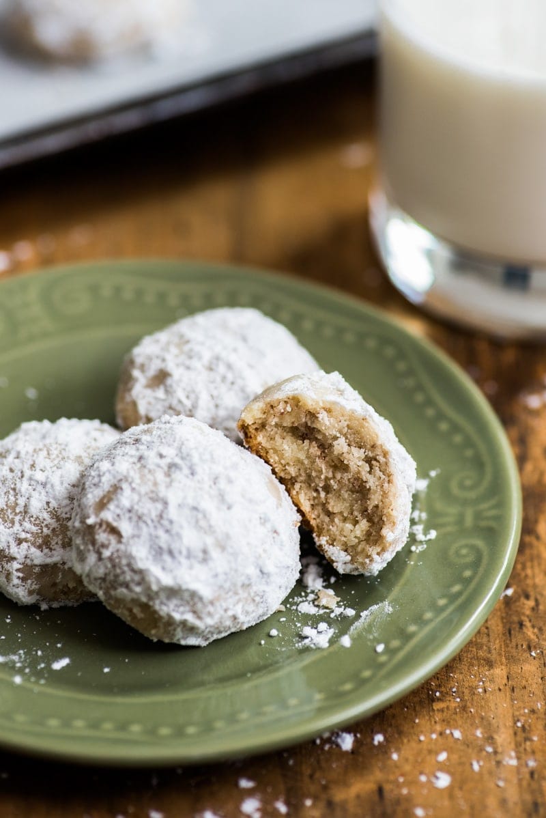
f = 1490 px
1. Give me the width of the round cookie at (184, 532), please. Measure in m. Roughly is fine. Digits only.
0.04
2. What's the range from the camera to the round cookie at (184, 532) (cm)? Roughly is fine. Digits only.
25
